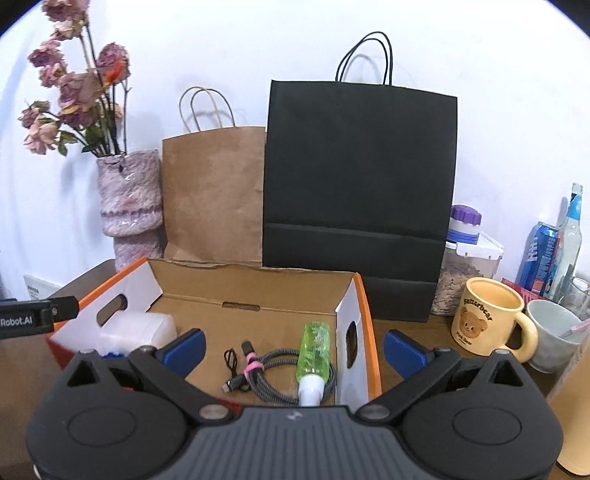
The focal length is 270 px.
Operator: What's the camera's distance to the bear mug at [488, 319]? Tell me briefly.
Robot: I'd say 0.279 meters.
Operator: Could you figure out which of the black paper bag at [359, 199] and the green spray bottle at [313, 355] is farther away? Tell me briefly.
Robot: The black paper bag is the farther one.
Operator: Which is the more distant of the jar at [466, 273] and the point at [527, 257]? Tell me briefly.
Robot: I think the point at [527, 257].
